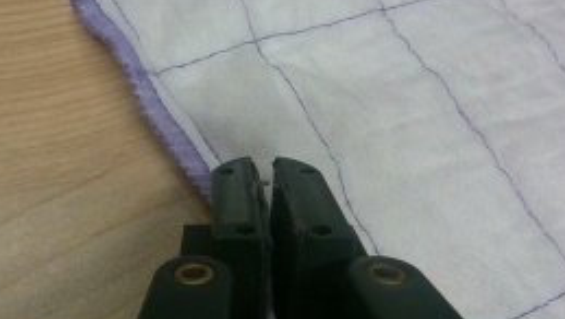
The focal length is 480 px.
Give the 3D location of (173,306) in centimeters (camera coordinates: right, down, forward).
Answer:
(-1.5, 2.0, 6.1)

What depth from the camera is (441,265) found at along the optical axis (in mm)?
111

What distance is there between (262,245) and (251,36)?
0.250ft

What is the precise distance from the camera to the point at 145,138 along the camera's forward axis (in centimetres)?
12.0

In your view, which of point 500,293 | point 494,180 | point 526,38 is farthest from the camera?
point 526,38

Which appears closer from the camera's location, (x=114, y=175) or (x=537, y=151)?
(x=114, y=175)

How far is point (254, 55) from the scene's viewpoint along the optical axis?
0.431 feet

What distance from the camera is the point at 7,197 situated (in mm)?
103

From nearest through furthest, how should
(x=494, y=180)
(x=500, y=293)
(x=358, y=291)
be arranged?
(x=358, y=291) → (x=500, y=293) → (x=494, y=180)

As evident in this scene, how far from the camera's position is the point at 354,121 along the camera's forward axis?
13.0 centimetres

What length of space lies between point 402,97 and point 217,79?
0.182 ft

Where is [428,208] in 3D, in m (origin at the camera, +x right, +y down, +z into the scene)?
(0.035, 0.012, 0.121)

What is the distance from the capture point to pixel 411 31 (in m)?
0.16

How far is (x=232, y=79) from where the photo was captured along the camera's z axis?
0.12 m

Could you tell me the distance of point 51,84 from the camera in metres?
0.12

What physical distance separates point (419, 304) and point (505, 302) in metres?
0.06

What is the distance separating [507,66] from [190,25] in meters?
0.11

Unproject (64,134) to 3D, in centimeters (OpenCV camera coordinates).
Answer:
(-5.5, -0.6, 11.4)

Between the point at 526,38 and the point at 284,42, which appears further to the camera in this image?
the point at 526,38

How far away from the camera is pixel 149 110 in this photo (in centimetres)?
12.2

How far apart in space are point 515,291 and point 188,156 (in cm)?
8.0

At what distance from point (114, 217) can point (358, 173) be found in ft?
0.20

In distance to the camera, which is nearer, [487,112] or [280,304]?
[280,304]
